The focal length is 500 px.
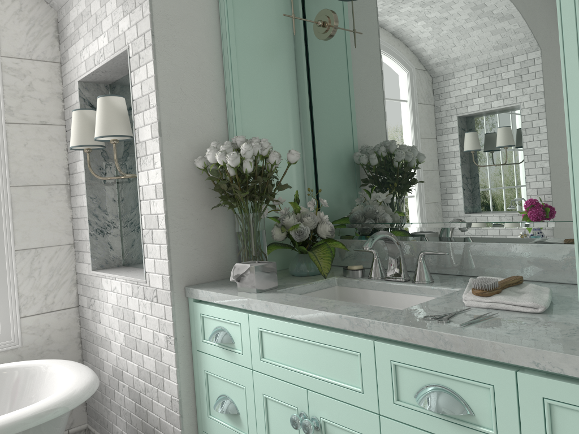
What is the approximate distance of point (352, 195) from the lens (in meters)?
2.41

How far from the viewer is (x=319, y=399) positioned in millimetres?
1601

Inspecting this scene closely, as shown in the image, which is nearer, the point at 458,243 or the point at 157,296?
the point at 458,243

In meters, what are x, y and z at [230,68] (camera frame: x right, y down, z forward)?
(-0.28, -0.60, 2.36)

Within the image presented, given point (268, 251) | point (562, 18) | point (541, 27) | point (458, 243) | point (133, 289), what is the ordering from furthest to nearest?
point (133, 289), point (268, 251), point (458, 243), point (541, 27), point (562, 18)

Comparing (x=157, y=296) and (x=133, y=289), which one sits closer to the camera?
(x=157, y=296)

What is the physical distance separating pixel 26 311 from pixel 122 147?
109 centimetres

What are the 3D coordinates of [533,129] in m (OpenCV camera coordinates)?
(0.85, -0.23, 1.75)

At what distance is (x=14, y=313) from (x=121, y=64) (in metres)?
1.53

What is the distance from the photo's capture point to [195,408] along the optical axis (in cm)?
221

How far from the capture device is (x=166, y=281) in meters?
2.19

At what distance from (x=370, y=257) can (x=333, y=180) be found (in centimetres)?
43

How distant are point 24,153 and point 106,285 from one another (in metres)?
0.93

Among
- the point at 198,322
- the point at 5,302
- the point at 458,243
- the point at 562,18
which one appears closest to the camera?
the point at 562,18

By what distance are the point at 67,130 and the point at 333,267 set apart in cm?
185

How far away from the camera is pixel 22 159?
2.91 meters

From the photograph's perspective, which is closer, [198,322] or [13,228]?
[198,322]

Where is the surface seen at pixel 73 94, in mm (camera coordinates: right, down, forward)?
(-1263, -593, 2933)

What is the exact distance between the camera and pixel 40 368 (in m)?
2.50

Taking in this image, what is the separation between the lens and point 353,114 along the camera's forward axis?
237cm

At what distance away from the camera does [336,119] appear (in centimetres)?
246

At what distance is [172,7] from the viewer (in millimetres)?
2239

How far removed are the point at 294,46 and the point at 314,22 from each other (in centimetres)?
24
